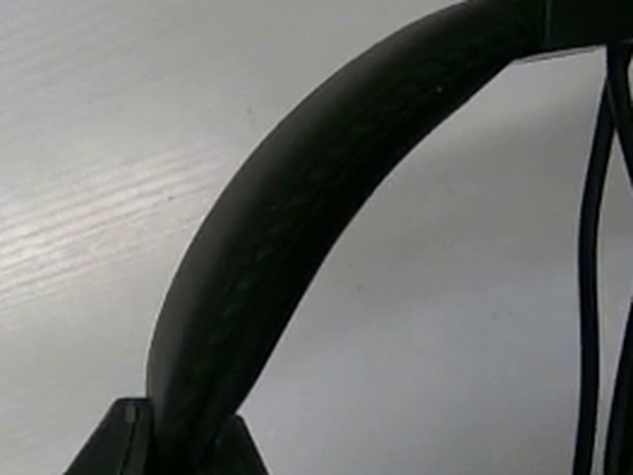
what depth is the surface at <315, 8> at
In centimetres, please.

Roughly 38 centimetres.

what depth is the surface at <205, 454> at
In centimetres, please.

Roughly 11 centimetres.

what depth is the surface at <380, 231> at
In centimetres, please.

Roughly 38 centimetres.

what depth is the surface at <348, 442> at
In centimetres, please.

Roughly 38 centimetres.

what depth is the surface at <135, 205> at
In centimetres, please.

Roughly 37 centimetres.

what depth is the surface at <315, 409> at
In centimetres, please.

Roughly 38 centimetres.

